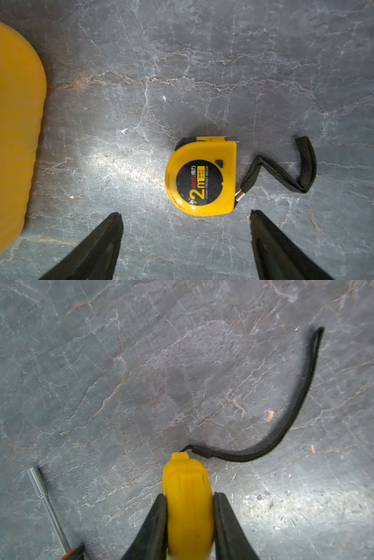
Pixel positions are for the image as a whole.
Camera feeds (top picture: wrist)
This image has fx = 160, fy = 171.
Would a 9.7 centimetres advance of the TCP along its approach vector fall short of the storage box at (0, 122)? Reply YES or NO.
NO
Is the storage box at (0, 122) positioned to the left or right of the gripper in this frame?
left
